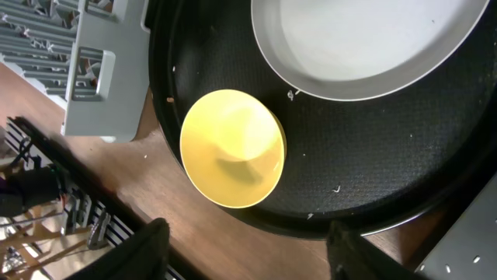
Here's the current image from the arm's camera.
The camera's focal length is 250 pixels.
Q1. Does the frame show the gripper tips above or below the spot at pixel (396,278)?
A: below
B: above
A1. B

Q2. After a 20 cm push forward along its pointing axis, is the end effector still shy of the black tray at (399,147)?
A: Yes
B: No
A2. B

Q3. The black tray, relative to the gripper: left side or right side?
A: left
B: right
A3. B

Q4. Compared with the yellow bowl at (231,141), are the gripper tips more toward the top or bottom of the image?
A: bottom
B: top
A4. A

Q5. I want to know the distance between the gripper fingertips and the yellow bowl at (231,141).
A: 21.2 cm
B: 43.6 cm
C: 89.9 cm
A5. A

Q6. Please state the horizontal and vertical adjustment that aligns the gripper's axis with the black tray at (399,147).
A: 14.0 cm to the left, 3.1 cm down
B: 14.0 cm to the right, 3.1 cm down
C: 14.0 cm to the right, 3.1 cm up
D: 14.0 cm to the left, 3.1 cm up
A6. B

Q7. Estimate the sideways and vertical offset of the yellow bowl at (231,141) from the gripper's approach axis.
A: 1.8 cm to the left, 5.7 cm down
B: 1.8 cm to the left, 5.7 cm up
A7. A

